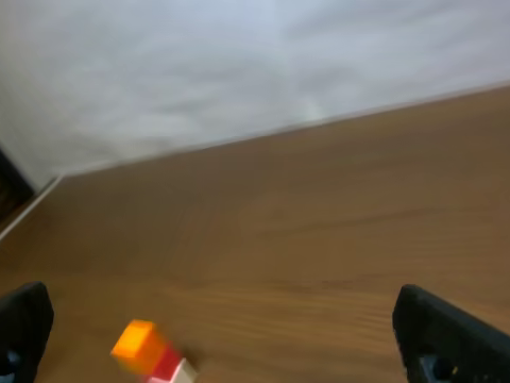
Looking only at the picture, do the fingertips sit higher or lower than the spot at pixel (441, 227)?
lower
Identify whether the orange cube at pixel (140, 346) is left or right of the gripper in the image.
left
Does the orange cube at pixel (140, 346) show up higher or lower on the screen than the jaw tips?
lower
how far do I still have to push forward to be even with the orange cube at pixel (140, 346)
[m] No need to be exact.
0.11
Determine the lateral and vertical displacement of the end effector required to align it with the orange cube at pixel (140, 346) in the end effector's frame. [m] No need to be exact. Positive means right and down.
-0.06, 0.17
